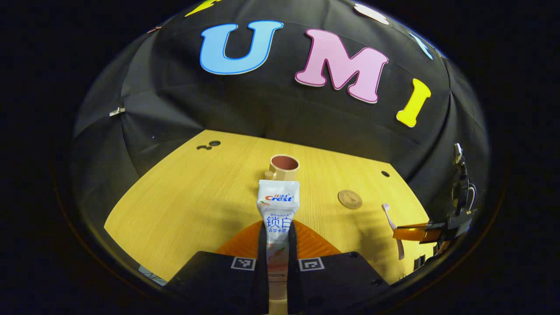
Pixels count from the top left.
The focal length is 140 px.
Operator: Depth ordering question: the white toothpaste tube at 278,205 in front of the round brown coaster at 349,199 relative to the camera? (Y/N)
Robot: Y
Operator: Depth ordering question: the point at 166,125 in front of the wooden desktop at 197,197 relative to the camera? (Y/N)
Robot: N
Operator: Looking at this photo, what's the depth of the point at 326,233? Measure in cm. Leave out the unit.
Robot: 27.7
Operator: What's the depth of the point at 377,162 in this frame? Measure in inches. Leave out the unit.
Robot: 25.4
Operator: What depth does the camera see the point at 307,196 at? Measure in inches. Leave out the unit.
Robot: 15.1
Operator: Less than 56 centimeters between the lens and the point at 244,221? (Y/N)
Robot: Y
